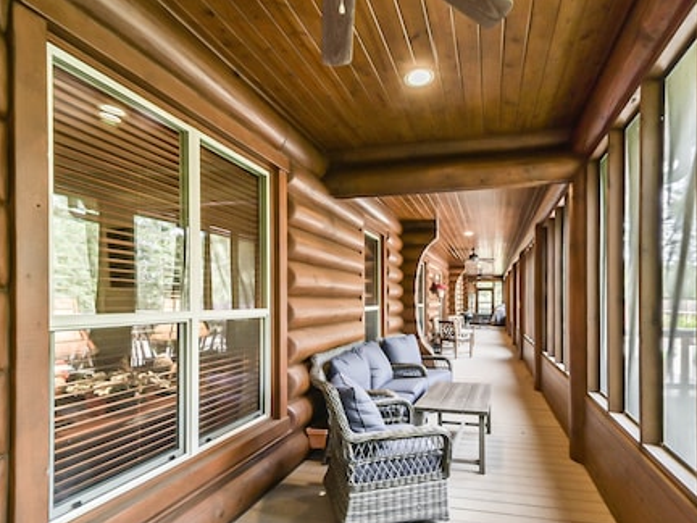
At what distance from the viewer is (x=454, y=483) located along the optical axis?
2.88m

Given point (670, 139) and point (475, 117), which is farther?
point (475, 117)

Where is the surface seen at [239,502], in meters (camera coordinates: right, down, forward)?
(-0.67, 1.54, 2.59)

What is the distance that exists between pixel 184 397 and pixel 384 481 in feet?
4.06

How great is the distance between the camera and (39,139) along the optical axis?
1.70m

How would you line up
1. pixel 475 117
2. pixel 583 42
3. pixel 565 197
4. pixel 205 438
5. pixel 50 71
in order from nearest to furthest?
1. pixel 50 71
2. pixel 583 42
3. pixel 205 438
4. pixel 475 117
5. pixel 565 197

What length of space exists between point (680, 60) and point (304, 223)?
2735 millimetres

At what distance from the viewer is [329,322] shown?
13.8 feet

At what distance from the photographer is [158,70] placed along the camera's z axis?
223cm

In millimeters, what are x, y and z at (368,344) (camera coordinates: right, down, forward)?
(266, 974, 4640)

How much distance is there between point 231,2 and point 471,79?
1408 mm

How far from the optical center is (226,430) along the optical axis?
271cm

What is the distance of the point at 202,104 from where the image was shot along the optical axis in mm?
2507

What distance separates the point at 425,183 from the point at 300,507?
2.71m

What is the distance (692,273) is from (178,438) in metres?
2.73

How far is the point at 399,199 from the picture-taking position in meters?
5.54

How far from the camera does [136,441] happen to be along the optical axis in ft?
6.93

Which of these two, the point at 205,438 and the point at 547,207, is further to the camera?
the point at 547,207

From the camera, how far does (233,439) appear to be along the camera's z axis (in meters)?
2.68

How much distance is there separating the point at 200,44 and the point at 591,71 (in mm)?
2270

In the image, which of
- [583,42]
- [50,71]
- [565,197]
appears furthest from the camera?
[565,197]

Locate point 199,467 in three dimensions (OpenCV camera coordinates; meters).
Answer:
(-0.81, 1.16, 2.32)

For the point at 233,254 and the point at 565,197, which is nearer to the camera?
the point at 233,254
